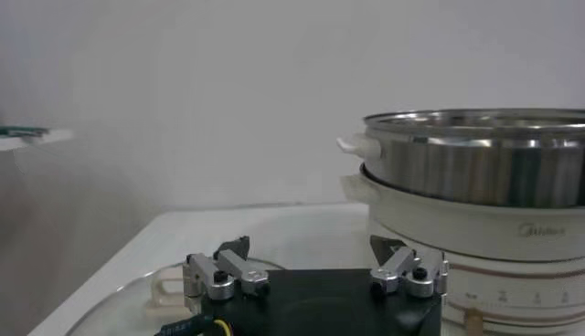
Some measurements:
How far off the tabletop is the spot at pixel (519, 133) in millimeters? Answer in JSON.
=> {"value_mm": 217}
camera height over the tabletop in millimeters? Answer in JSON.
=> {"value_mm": 257}
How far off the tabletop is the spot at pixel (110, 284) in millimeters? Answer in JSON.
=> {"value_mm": 0}
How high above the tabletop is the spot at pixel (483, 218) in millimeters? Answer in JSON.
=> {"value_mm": 139}
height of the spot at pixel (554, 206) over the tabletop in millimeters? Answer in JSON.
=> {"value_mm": 154}
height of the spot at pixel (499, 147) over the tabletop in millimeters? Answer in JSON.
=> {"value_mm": 205}
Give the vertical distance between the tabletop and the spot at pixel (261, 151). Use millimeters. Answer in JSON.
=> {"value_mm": 130}
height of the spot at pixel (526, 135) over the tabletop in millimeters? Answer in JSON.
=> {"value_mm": 215}
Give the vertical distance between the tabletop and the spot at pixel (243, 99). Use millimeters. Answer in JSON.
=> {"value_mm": 245}
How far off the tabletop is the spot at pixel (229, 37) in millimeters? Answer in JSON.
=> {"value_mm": 369}
